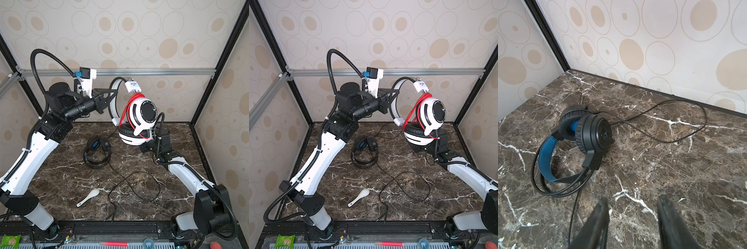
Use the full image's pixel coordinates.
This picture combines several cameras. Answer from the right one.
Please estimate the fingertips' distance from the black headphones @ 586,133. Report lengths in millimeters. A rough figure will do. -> 248 millimeters
